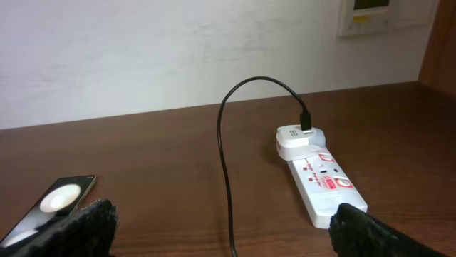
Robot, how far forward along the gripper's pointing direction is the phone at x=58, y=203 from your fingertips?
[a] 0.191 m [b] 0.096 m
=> a
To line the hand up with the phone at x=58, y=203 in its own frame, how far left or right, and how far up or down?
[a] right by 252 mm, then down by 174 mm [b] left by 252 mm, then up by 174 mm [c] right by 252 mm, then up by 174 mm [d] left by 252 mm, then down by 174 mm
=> d
